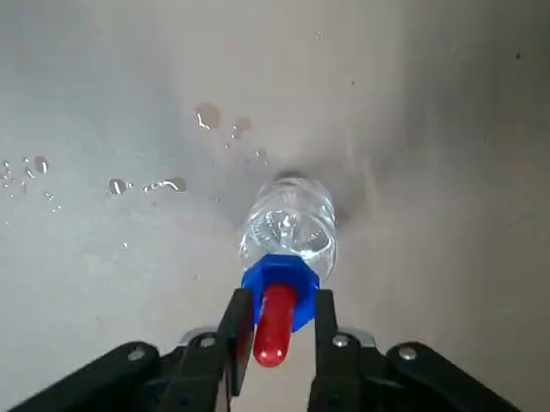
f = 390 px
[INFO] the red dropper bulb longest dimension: 3 centimeters
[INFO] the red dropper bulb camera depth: 15 centimeters
